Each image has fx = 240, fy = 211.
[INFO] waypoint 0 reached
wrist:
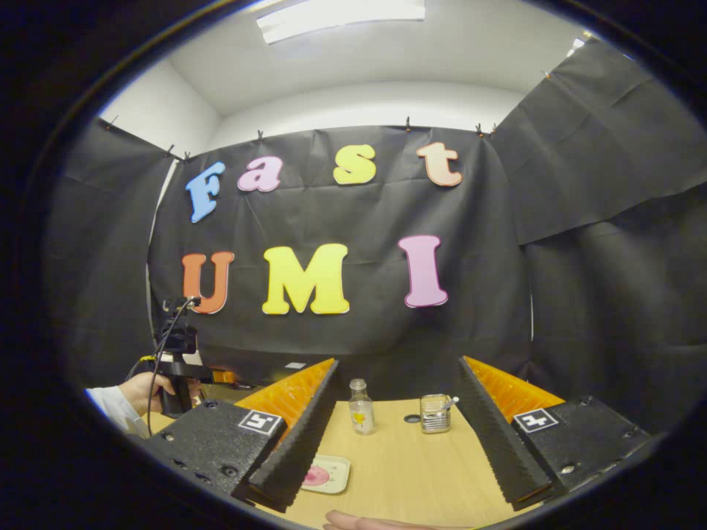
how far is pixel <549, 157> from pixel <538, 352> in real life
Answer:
About 86.7 cm, straight-line.
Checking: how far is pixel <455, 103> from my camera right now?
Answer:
It's about 124.5 cm away.
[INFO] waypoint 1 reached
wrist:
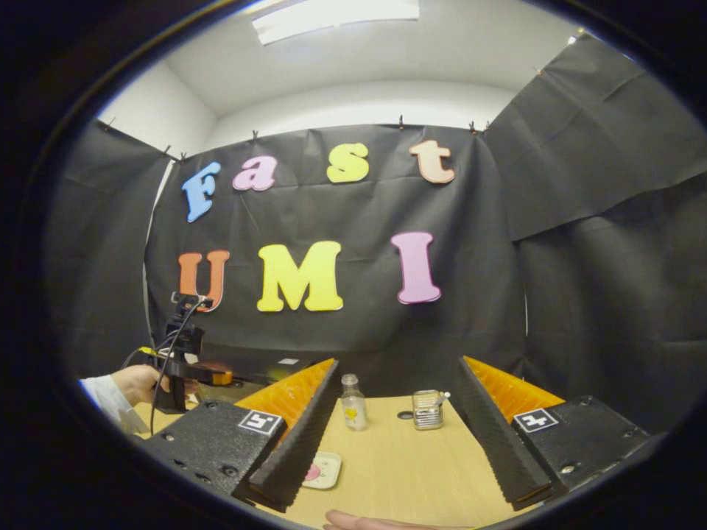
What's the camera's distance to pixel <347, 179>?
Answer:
The camera is 95.4 cm from pixel <347, 179>.
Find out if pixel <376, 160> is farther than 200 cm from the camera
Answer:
no
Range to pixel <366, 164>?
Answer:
Approximately 96.3 cm.
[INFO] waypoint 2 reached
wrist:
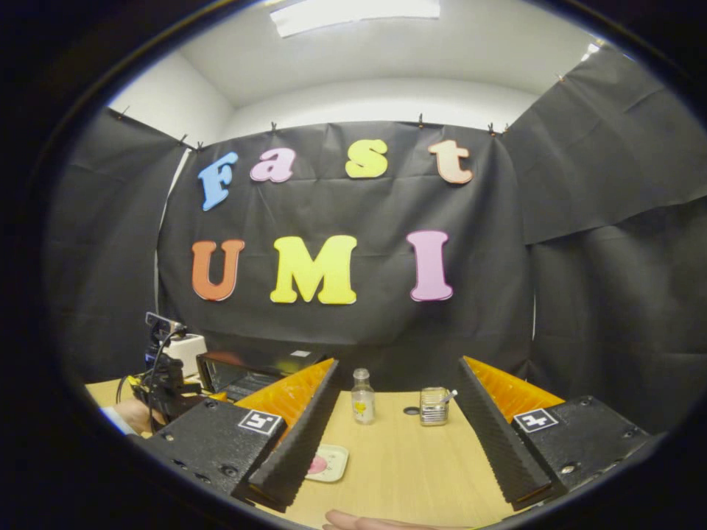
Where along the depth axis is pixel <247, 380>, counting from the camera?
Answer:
About 67.3 cm.
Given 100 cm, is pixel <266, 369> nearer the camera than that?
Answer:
yes
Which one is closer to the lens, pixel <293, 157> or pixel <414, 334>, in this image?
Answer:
Should be pixel <414, 334>.
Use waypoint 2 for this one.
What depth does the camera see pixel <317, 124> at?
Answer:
Maybe 104.1 cm.
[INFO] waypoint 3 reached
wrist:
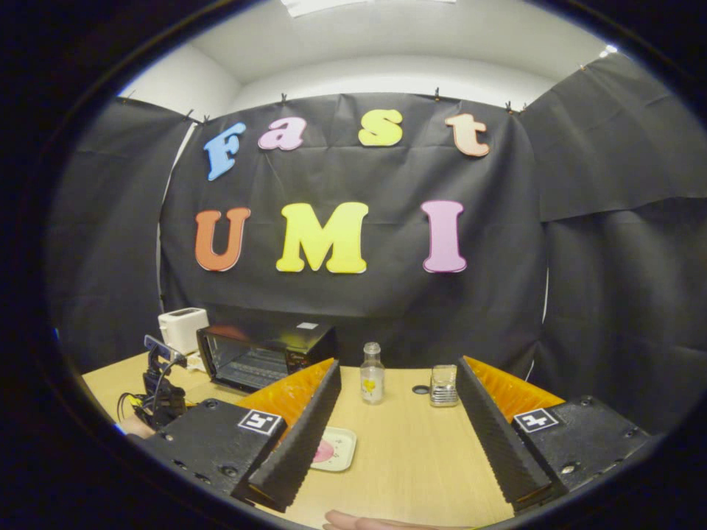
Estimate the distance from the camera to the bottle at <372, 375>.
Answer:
51.2 cm, roughly.
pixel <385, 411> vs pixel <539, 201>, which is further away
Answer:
Pixel <539, 201> is the more distant one.
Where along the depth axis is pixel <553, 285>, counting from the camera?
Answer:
65.9 cm.
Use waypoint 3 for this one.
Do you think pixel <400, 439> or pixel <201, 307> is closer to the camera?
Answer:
Pixel <400, 439> is nearer the lens.
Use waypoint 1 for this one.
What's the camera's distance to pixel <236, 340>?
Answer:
85.3 cm or so.
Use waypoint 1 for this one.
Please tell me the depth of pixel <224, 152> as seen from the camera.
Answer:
Close to 105.0 cm.
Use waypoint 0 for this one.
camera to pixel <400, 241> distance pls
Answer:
Maybe 87.8 cm.
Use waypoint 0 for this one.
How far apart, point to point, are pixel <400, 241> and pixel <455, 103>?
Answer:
They're about 142.9 cm apart.
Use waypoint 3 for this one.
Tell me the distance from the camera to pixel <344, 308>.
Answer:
That's 84.6 cm.
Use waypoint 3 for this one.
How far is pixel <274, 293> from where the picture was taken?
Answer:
About 87.6 cm from the camera.
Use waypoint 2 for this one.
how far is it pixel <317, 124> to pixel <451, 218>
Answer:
Close to 89.6 cm.
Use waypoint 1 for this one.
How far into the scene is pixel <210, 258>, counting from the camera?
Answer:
The camera is 92.7 cm from pixel <210, 258>.
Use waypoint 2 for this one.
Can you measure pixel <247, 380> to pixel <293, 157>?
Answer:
They're about 107.7 cm apart.
